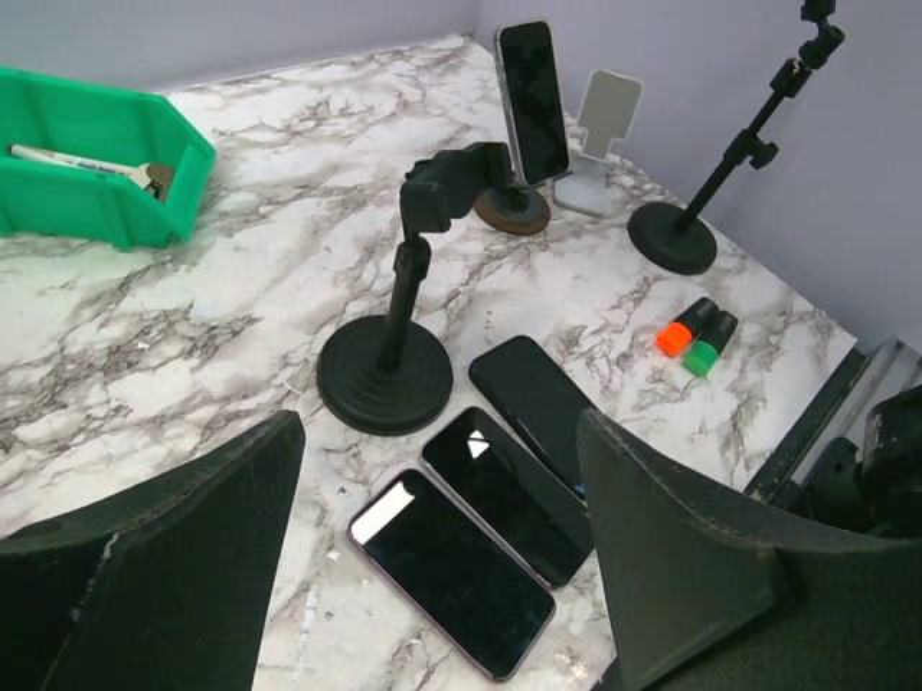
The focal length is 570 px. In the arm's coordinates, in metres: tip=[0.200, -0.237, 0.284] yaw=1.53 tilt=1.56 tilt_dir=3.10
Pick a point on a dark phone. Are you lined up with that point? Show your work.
Dark phone: at (468, 586)
Where the gripper would land if lowered straight down: (353, 644)
Gap right in the image: about 0.072 m
Gap up in the image: about 0.039 m
Image right, in the arm's axes = (cos(yaw), sin(yaw)) = (cos(1.53), sin(1.53)) = (0.041, 0.999)
Image up, in the arm's axes = (-sin(yaw), cos(yaw)) = (-0.999, 0.041)
Move = gap right * image right + gap up * image up = 0.072 * (0.041, 0.999) + 0.039 * (-0.999, 0.041) = (-0.036, 0.074) m
Goal = tip + move = (0.200, -0.237) + (-0.036, 0.074) = (0.164, -0.163) m
Distance to move = sqrt((-0.036)^2 + 0.074^2) = 0.082 m
Lined up (within 0.02 m)? 0.082 >= 0.02, so no
